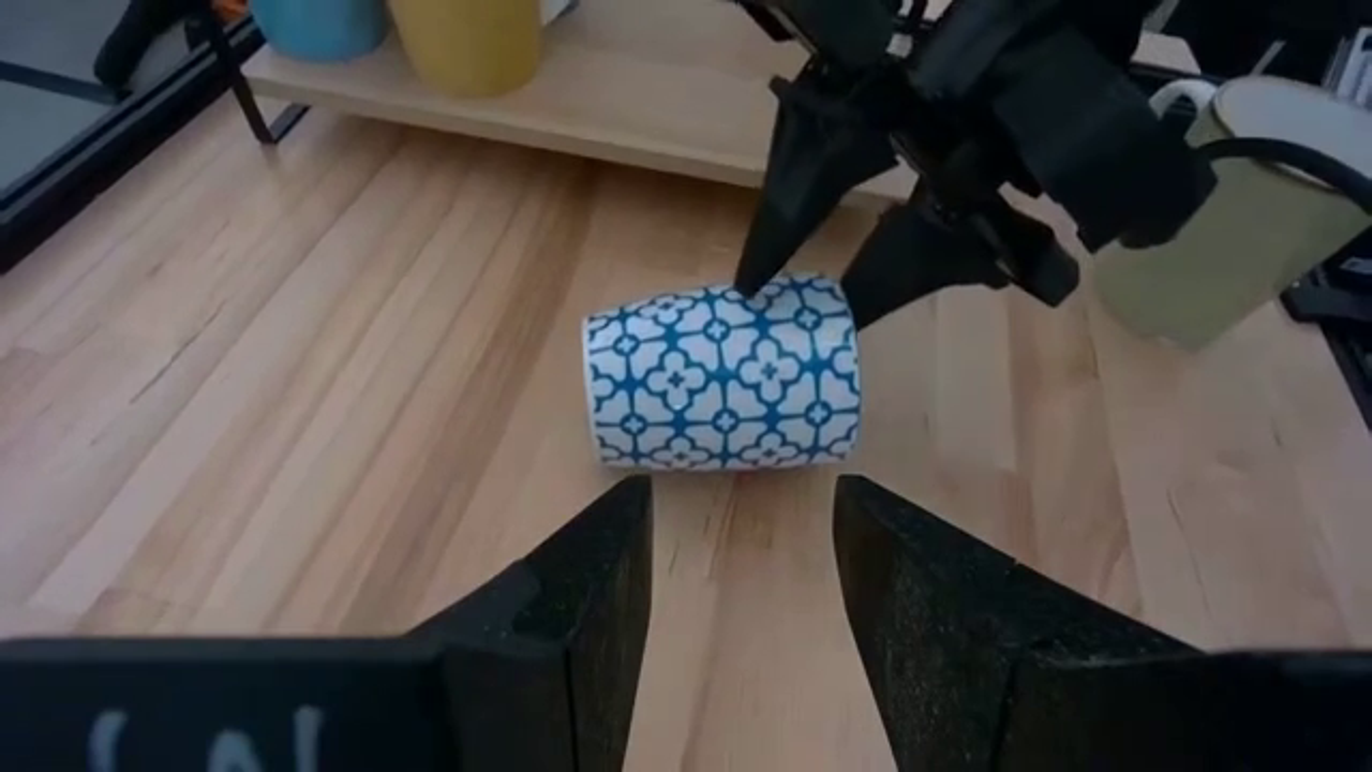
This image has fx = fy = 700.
Q: Any idea how wide the patterned mug located at (721, 372) is?
A: ~2.9 inches
Q: Estimate the physical length of the patterned mug located at (721, 372) from the picture.
A: ~4.1 inches
Q: Please determine how far apart the cream mug located at (1283, 138) and the patterned mug located at (721, 372) are.
A: ~11.8 inches
Q: How far from the camera would you say the patterned mug located at (721, 372) is?
A: ~10.4 inches
